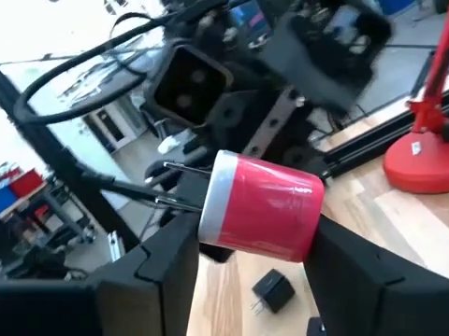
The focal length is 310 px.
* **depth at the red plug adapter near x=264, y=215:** 8.7 centimeters.
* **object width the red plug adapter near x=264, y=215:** 3.4 centimeters.
